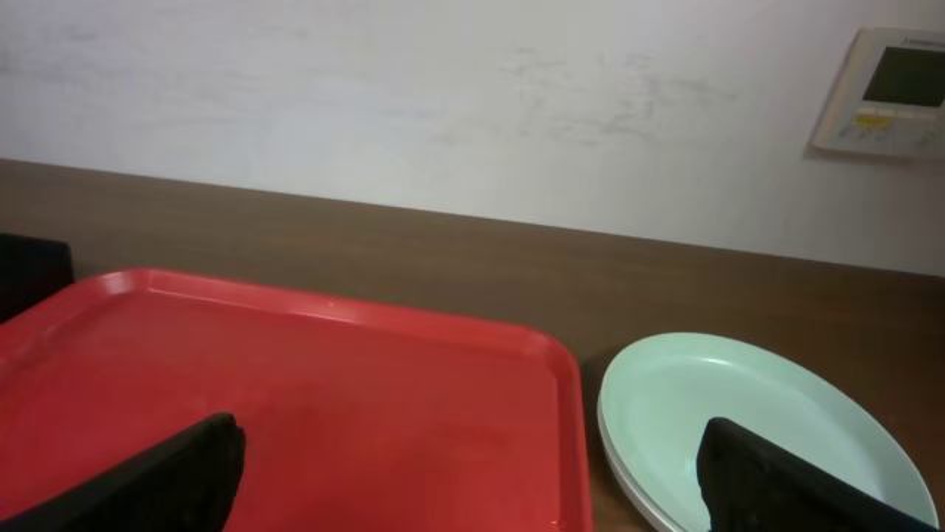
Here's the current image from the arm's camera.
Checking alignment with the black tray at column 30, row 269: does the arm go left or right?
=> left
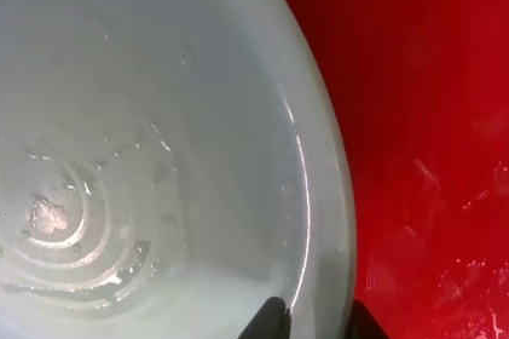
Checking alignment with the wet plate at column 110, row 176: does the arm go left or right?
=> left
